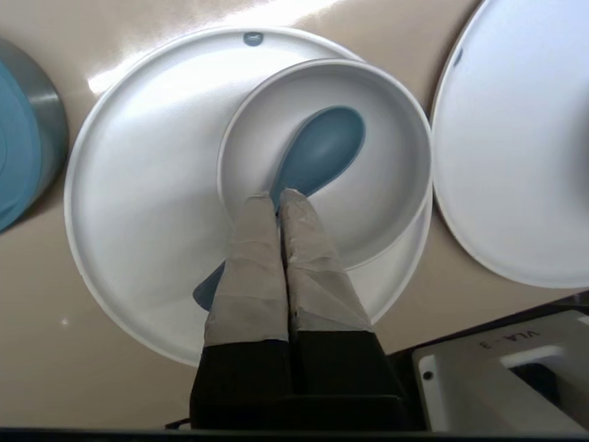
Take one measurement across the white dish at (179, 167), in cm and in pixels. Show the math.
Real size: about 20.9 cm
Edges: (104, 311), (254, 28)
Apparent size = sqrt((254 - 104)^2 + (311 - 28)^2) = 320 px
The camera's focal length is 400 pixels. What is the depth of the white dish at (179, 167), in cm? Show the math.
Depth = focal length * real size / apparent size = 400 * 20.9 / 320 = 26.1 cm
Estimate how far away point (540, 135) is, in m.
0.264
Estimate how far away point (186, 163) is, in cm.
25.9
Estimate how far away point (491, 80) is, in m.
0.248
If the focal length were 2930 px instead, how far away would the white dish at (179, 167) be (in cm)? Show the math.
Depth = focal length * real size / apparent size = 2930 * 20.9 / 320 = 191.4 cm
